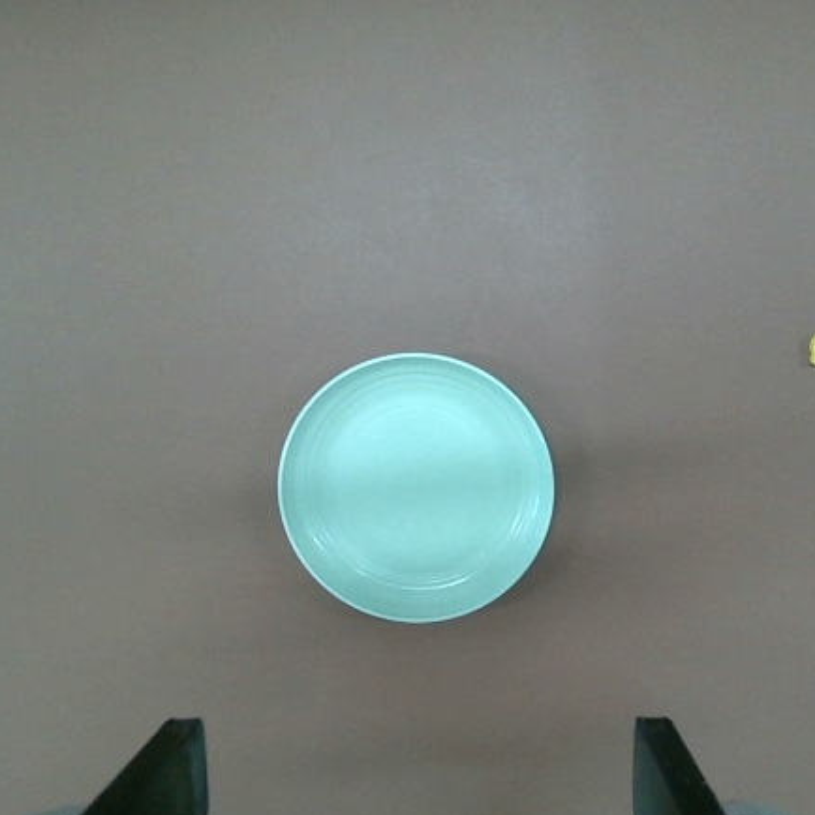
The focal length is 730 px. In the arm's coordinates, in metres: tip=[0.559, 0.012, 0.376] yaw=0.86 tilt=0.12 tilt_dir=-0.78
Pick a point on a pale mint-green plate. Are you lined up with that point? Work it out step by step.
Pale mint-green plate: pixel (414, 470)
Going straight down, the gripper lands at: (457, 436)
Error right in the image: about -0.033 m
Error up in the image: about -0.024 m
Image right, in the arm's axes = (cos(yaw), sin(yaw)) = (cos(0.86), sin(0.86)) = (0.652, 0.758)
Image up, in the arm's axes = (-sin(yaw), cos(yaw)) = (-0.758, 0.652)
Move = error right * image right + error up * image up = -0.033 * (0.652, 0.758) + (-0.024) * (-0.758, 0.652) = (-0.003, -0.041) m
Goal = tip + move = (0.559, 0.012) + (-0.003, -0.041) = (0.556, -0.029) m
Distance to move = sqrt((-0.003)^2 + (-0.041)^2) = 0.041 m
Lined up (within 0.02 m)? 0.041 >= 0.02, so no
